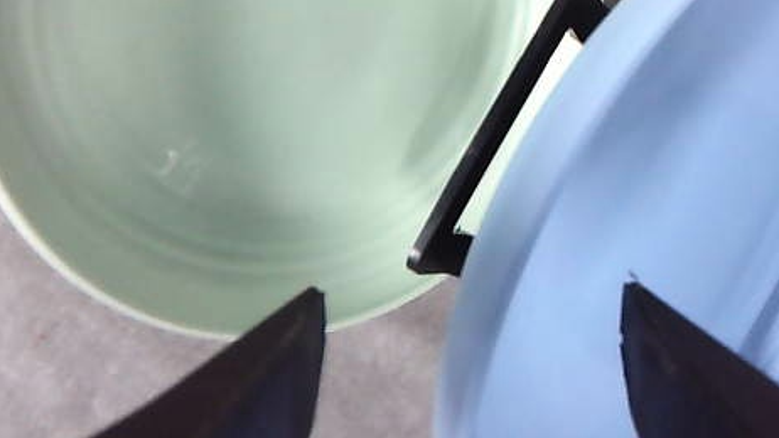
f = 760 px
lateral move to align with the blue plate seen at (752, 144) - Right by 7.2 cm
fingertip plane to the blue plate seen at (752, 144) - 7.7 cm
